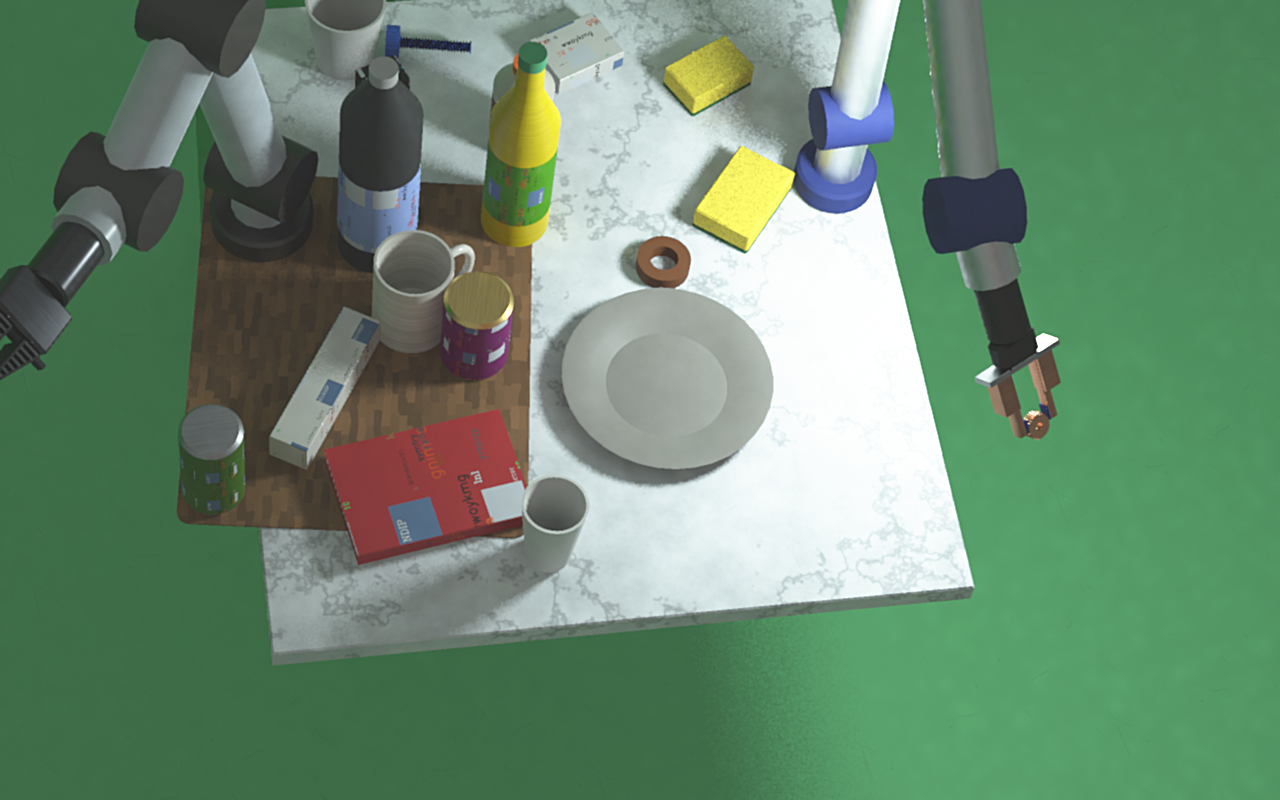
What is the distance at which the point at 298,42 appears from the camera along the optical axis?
11.140 ft

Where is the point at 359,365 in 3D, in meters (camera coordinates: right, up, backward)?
(-0.302, 0.037, -3.141)

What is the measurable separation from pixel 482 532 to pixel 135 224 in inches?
20.62

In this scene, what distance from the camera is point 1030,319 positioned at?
4.20 meters

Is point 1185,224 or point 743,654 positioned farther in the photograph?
point 1185,224

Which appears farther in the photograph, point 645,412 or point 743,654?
point 743,654

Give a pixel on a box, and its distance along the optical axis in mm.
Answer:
[580, 52], 3395 mm

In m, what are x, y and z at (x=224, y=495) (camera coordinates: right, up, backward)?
(-0.430, -0.099, -3.022)

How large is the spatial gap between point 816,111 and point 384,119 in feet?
1.69

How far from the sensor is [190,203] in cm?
415.4

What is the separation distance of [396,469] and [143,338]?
1050 millimetres

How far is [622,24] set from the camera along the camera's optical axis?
136.15 inches

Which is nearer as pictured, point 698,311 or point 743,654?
point 698,311

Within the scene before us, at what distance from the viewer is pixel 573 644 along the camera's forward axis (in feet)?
12.62

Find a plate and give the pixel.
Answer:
[667,378]

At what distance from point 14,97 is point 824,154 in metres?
1.46

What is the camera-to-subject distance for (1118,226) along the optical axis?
429.9 cm

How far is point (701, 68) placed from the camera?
3.39m

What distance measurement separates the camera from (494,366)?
10.365ft
